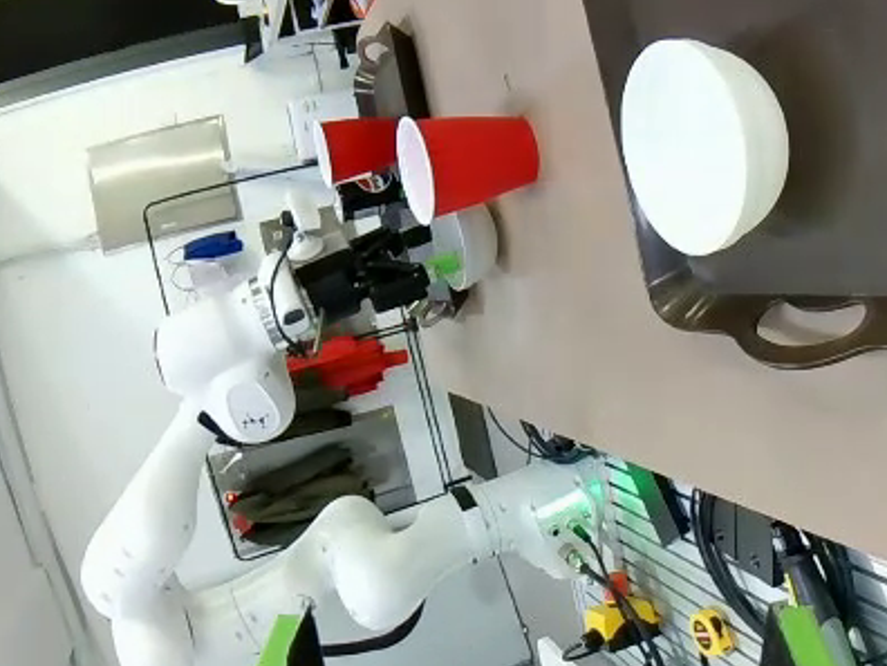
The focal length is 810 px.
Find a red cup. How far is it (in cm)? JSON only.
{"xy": [458, 162], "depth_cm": 66.2}
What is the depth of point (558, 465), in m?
1.20
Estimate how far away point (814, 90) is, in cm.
36.8
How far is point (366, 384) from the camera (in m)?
4.41
